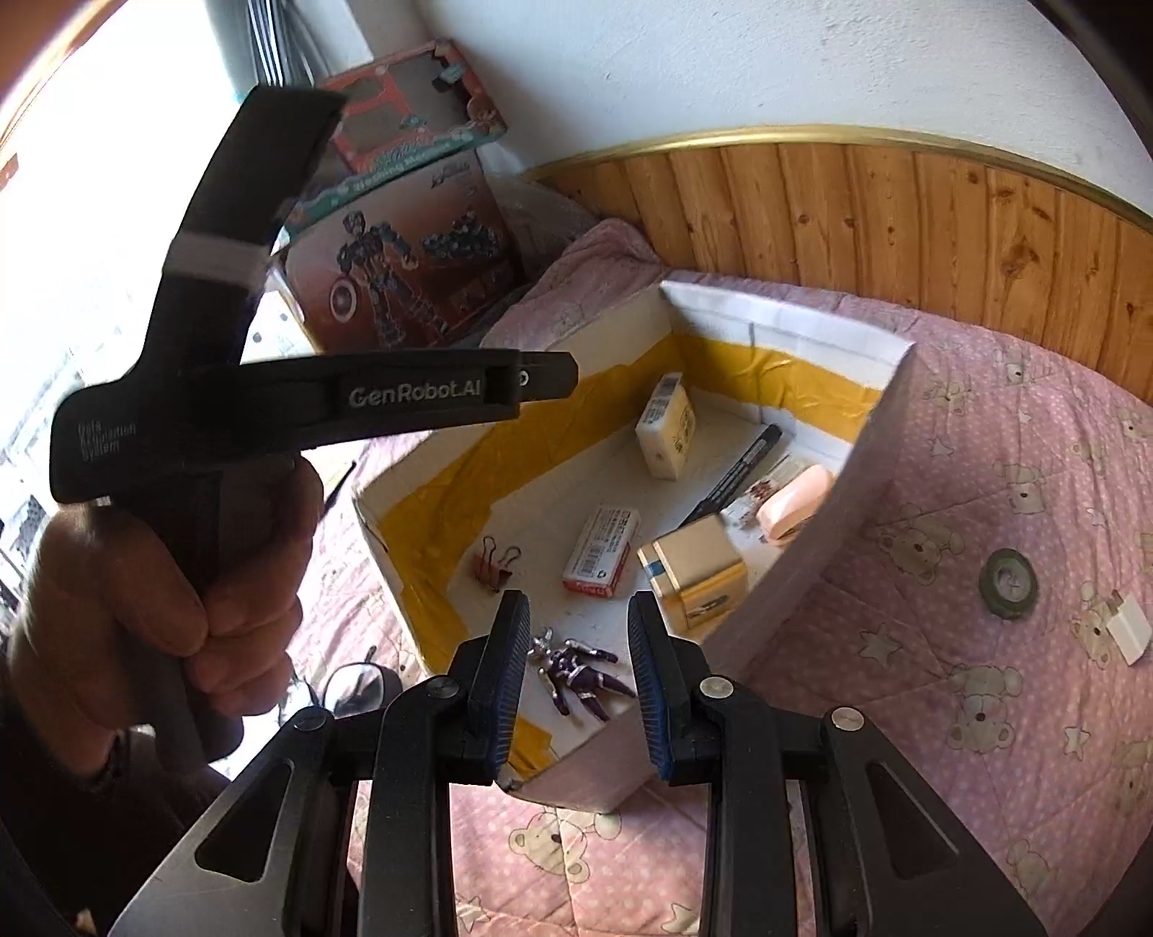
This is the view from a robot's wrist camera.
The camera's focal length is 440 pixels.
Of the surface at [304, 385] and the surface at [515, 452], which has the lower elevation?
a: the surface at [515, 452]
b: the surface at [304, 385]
a
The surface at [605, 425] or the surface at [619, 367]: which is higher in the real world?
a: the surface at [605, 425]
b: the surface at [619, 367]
b
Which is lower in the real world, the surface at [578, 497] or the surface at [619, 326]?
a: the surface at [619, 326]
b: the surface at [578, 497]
b
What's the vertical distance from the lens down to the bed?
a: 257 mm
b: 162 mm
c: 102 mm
a
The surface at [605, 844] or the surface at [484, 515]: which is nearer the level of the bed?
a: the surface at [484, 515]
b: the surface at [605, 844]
b
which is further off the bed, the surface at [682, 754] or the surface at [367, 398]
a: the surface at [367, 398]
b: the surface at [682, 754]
a
